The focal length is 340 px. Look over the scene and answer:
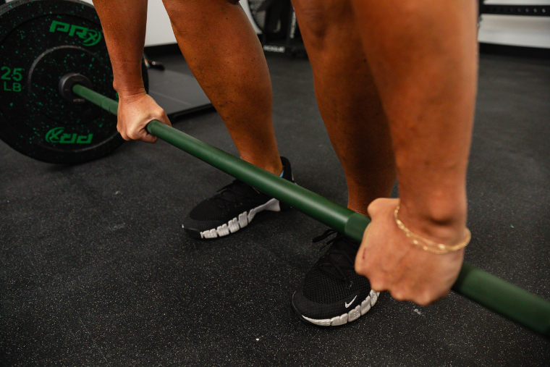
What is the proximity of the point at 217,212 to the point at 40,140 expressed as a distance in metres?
0.77

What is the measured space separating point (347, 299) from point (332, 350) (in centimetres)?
9

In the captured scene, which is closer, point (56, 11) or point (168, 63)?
point (56, 11)

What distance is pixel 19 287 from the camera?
0.76 metres

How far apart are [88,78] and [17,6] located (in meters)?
0.28

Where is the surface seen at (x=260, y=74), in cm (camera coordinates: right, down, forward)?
(-3, -25, 79)

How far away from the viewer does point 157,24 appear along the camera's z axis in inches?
131

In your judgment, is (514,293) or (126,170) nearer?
(514,293)

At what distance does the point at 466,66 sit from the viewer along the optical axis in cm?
28

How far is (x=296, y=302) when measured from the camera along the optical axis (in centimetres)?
67

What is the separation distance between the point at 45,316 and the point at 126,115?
1.46ft

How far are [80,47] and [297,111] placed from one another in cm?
102

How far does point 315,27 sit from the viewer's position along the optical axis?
1.43 feet

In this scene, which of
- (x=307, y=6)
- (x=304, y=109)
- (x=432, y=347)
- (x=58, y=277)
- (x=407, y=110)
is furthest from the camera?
(x=304, y=109)

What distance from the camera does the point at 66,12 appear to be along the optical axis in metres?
1.16

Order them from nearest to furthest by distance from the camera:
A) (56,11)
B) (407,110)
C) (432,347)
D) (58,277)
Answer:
(407,110) < (432,347) < (58,277) < (56,11)

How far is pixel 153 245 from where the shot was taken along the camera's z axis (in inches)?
35.1

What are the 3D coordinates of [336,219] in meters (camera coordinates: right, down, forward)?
(0.08, 0.05, 0.43)

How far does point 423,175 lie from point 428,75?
0.28 ft

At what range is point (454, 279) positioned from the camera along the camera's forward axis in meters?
0.34

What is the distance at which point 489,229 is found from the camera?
88 cm

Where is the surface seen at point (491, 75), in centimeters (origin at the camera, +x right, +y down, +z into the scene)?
(155, -77, 247)
